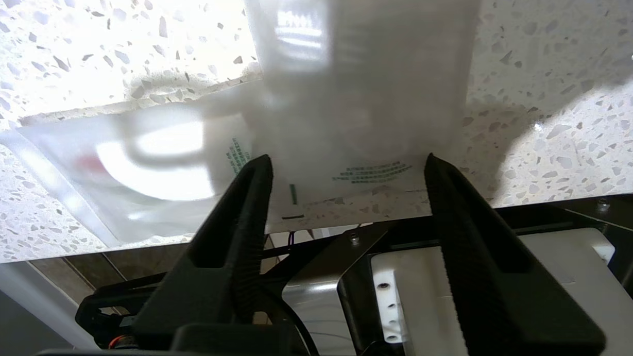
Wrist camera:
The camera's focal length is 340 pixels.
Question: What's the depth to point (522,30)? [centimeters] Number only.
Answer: 10.3

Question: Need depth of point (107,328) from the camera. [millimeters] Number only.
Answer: 348

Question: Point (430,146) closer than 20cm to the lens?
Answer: yes

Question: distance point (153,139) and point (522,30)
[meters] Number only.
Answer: 0.131

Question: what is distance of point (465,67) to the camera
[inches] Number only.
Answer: 4.3

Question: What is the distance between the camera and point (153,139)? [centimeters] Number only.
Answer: 12.7

